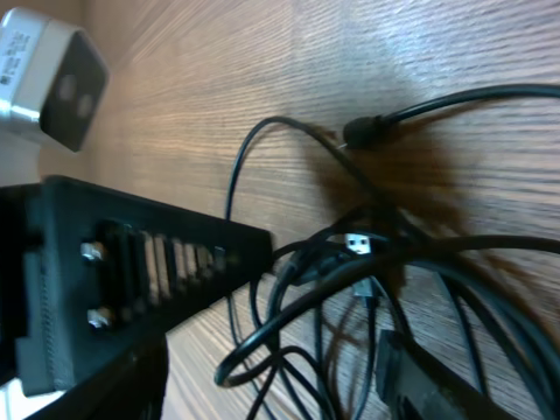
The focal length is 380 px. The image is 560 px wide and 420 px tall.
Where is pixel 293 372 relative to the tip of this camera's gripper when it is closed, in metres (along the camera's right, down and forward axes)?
(0.008, 0.058, 0.119)

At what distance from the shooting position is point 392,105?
151 millimetres

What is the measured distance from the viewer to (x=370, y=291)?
160 millimetres

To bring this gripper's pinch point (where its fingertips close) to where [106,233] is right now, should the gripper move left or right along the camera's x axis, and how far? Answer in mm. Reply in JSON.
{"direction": "left", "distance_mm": 57}

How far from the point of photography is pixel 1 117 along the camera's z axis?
13.4 cm

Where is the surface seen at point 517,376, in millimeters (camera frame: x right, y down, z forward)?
(76, 53, 120)

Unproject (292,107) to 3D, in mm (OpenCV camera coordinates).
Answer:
(7, -55, 203)

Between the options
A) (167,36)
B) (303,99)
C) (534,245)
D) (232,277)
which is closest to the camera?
(534,245)

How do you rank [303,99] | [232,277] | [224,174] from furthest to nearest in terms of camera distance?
[224,174], [303,99], [232,277]

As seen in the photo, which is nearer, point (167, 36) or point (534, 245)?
point (534, 245)

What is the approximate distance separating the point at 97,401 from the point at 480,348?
121 millimetres

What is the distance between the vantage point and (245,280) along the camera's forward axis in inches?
5.37

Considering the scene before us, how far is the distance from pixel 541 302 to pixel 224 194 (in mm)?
202

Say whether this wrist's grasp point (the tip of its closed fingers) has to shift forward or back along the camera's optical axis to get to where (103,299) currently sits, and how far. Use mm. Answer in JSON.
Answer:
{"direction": "forward", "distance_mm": 24}

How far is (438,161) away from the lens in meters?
0.137

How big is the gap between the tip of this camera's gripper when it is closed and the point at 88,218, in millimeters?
72

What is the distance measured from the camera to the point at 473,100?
4.94 inches

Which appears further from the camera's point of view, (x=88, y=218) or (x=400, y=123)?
(x=400, y=123)

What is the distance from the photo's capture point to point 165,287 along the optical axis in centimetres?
12.8

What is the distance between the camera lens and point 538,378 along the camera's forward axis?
113mm

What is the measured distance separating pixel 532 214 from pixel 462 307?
0.132 ft

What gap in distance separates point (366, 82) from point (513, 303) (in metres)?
0.101

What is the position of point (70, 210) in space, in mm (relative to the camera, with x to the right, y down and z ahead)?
(-66, 0, 117)

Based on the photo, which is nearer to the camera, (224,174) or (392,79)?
(392,79)

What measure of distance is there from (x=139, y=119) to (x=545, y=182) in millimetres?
409

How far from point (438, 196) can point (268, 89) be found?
123mm

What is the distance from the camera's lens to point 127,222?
0.124 meters
